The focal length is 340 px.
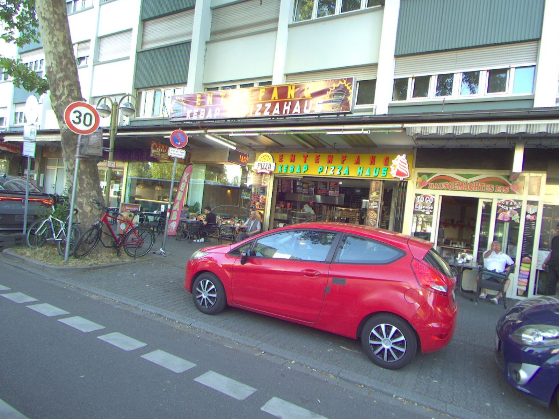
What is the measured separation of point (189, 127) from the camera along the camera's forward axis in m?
10.2

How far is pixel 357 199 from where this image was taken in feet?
52.2

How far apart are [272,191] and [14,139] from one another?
12.8m

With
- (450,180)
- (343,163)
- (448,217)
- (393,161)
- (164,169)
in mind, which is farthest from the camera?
(164,169)

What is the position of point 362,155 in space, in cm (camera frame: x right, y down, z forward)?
(235, -146, 983)

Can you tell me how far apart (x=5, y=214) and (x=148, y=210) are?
7.01 m

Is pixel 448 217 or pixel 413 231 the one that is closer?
pixel 413 231

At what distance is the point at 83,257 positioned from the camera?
6.84 meters

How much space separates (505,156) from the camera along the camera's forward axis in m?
8.18

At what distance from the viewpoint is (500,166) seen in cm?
820

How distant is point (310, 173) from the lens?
10.6 m

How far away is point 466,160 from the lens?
8.56 meters

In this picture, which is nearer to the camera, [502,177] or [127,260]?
[127,260]

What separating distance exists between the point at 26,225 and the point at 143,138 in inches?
222

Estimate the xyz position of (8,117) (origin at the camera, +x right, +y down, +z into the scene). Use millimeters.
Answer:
(-15623, -5123, 20015)

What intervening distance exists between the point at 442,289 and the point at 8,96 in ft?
81.8

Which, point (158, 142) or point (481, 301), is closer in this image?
point (481, 301)

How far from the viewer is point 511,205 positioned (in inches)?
316

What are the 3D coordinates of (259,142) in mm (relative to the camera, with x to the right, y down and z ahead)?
(-662, -2086, 11245)

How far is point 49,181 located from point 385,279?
2006 centimetres

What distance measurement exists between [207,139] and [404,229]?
674 centimetres

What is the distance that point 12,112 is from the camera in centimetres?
2012

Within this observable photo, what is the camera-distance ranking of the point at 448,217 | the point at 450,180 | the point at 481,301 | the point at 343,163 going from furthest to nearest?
the point at 448,217
the point at 343,163
the point at 450,180
the point at 481,301
